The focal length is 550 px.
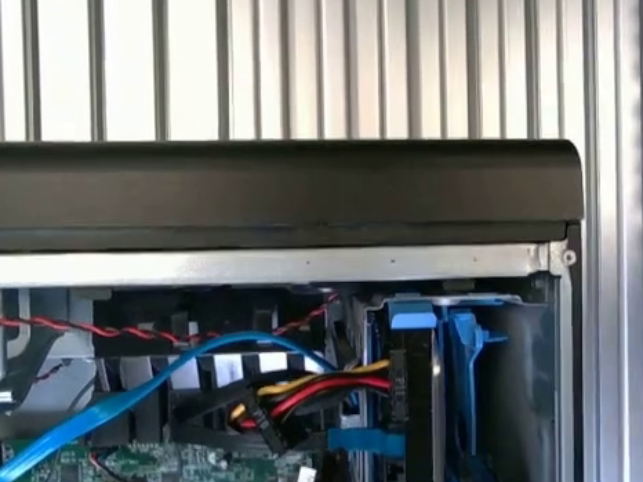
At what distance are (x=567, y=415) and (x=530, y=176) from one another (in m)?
0.084

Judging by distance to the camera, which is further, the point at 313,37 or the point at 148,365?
the point at 313,37

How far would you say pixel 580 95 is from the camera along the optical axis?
0.357 meters

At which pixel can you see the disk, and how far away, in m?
[413, 446], 0.195 m

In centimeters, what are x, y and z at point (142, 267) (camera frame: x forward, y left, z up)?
(18.0, 5.8, -0.9)

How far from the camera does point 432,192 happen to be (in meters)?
0.180

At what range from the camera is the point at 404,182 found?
180 mm

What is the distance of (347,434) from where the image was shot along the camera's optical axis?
18.7 cm

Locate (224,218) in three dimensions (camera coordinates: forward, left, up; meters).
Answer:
(0.180, 0.031, 0.007)

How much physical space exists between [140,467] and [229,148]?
23.0 cm

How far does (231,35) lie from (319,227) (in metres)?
0.225

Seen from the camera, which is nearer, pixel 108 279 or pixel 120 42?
pixel 108 279

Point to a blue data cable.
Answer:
[101,417]

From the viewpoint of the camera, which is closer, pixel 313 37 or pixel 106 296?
pixel 106 296

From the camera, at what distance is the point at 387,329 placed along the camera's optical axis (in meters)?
0.193

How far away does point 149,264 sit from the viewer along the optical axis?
0.180m

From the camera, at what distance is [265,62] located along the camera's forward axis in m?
0.357

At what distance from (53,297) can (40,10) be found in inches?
8.60

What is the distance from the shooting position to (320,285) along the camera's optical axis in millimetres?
197
